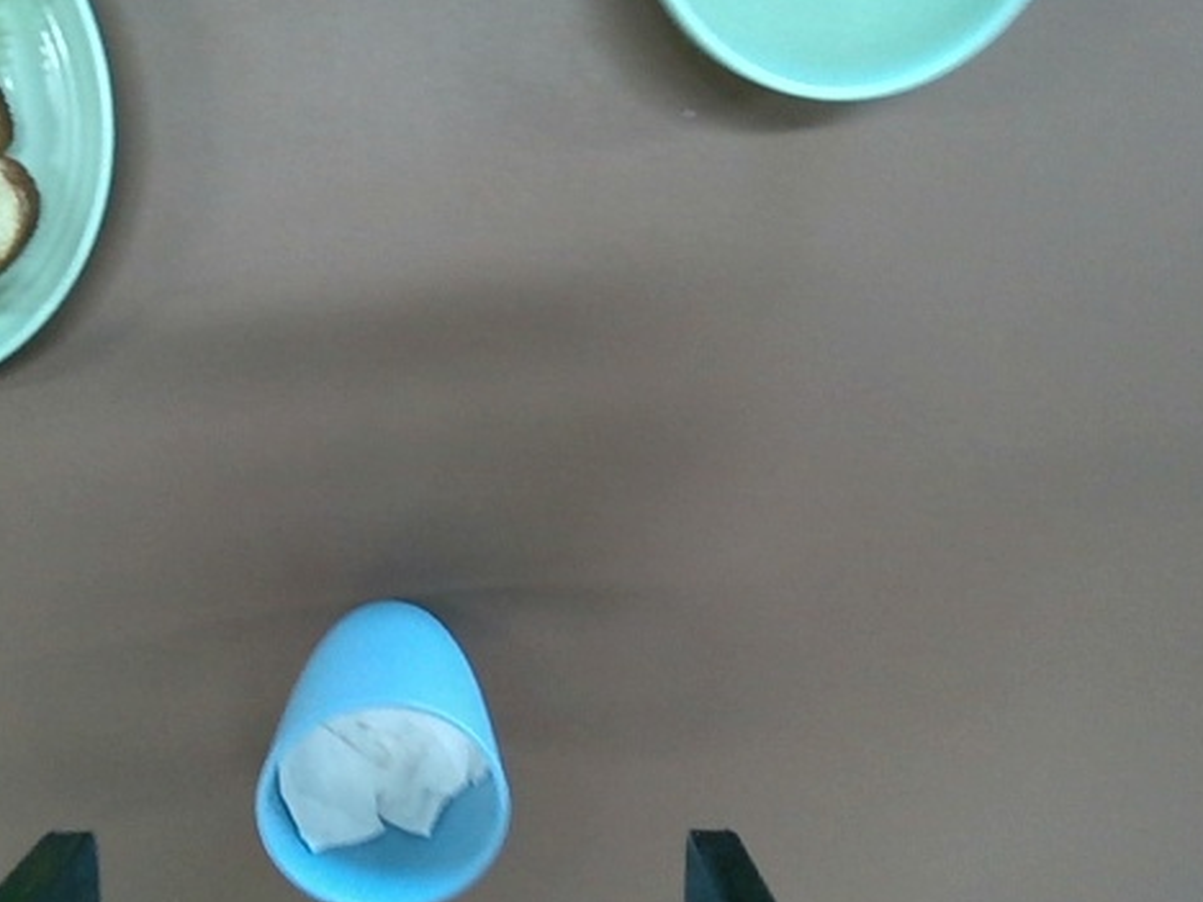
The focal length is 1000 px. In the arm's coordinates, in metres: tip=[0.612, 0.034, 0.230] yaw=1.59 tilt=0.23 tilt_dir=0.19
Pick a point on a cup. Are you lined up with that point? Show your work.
Cup: at (389, 656)
Going straight down, the gripper lands at: (406, 451)
Offset right in the picture ~ -0.007 m
Offset up in the picture ~ -0.053 m
Picture right, in the arm's axes = (cos(yaw), sin(yaw)) = (cos(1.59), sin(1.59)) = (-0.019, 1.000)
Picture up, in the arm's axes = (-sin(yaw), cos(yaw)) = (-1.000, -0.019)
Move = offset right * picture right + offset up * picture up = -0.007 * (-0.019, 1.000) + (-0.053) * (-1.000, -0.019) = (0.053, -0.006) m
Goal = tip + move = (0.612, 0.034) + (0.053, -0.006) = (0.665, 0.028) m
Distance to move = sqrt(0.053**2 + (-0.006)**2) = 0.053 m
Lined up (within 0.02 m)? 0.053 >= 0.02, so no
